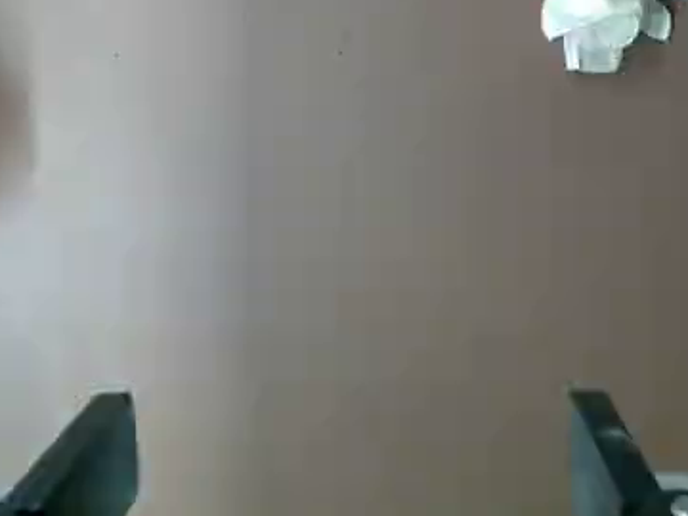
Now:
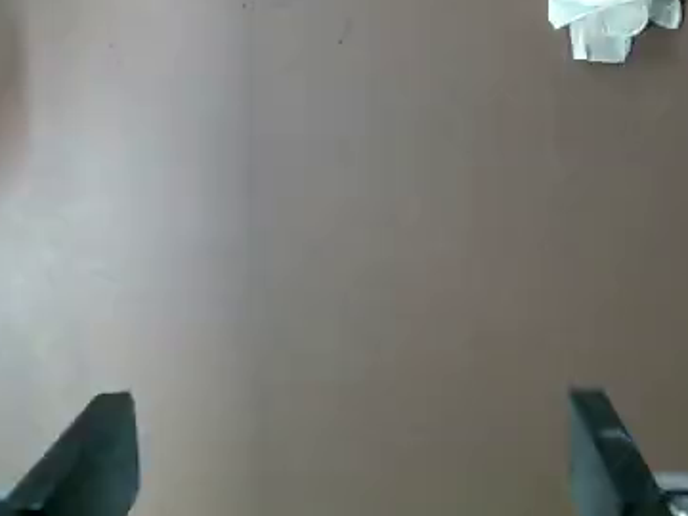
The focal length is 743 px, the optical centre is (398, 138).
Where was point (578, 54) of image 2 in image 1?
[570, 65]
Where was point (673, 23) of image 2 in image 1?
[663, 35]
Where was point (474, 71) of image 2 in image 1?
[470, 81]
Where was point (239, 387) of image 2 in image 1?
[239, 390]
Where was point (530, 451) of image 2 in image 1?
[525, 454]
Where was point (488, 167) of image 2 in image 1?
[483, 174]
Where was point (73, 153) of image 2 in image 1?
[77, 161]
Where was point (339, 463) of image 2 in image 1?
[337, 466]
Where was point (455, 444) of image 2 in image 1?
[452, 447]
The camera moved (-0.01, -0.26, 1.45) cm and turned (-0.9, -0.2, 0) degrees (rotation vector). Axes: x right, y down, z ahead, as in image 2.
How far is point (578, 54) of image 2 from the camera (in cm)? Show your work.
In image 1: (570, 65)
Lens distortion: small
Without the rotation = (570, 65) rotated by (0.9, 0.2, 0) degrees = (573, 53)
Shift in x = 573 - 578 = -5 px, too small to triangulate
Estimated depth ≈ 57.3 cm
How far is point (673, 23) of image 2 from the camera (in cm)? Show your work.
In image 1: (663, 35)
Lens distortion: small
Without the rotation = (663, 35) rotated by (0.9, 0.2, 0) degrees = (667, 23)
Shift in x = 667 - 673 = -6 px, too small to triangulate
Estimated depth ≈ 57.2 cm
